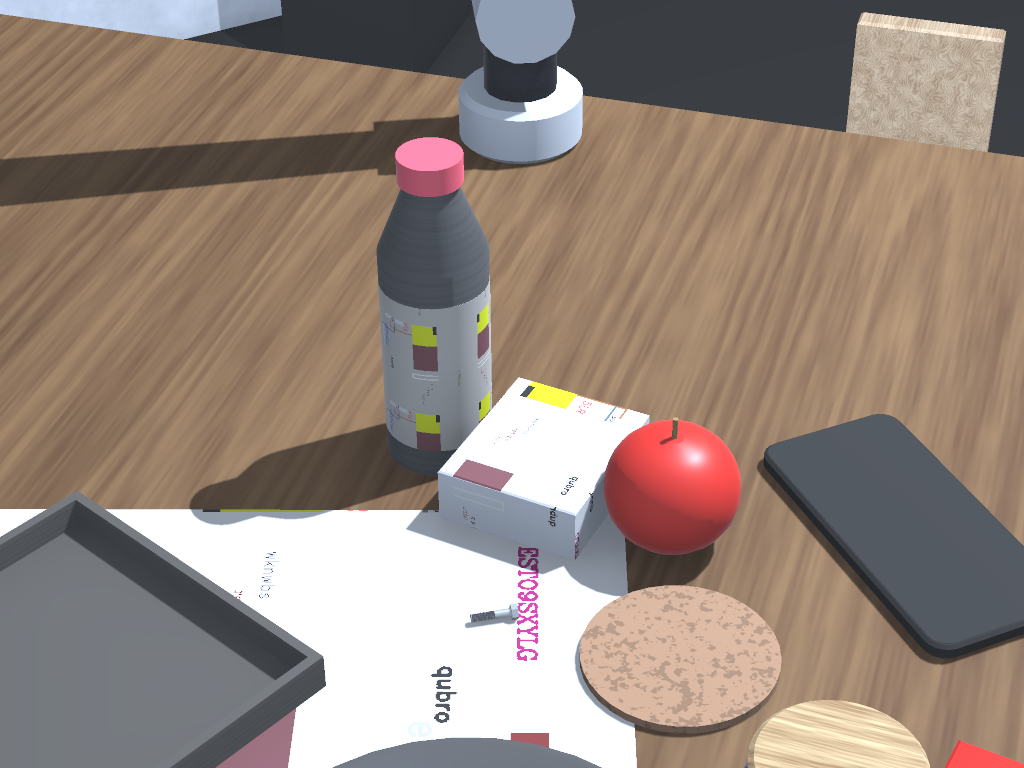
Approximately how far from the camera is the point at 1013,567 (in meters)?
0.880

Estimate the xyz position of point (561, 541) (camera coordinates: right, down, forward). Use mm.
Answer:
(22, 71, 893)

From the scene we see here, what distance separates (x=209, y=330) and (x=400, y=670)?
0.279 m

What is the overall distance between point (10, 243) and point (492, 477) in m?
0.370

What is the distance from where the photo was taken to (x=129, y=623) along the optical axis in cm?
86.2

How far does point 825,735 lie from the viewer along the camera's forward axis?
679 millimetres

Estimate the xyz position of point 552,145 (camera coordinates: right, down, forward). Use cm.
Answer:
(2.4, -14.2, 118.1)

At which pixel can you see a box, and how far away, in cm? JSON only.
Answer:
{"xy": [536, 468], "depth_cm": 90.7}

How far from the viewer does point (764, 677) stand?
0.831 m

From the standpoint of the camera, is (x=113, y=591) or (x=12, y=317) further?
(x=12, y=317)

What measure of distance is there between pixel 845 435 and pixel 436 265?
0.732 ft

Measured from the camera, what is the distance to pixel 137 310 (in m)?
1.064

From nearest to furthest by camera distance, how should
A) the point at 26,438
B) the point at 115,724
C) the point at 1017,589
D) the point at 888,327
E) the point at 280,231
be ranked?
the point at 115,724
the point at 1017,589
the point at 26,438
the point at 888,327
the point at 280,231

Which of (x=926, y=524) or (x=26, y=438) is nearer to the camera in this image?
(x=926, y=524)

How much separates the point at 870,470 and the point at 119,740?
0.368 meters

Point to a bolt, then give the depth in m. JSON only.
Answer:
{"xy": [496, 614], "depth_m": 0.863}

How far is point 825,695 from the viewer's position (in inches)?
32.63

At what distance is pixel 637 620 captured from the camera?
860mm

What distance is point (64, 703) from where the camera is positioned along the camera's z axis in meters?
0.823
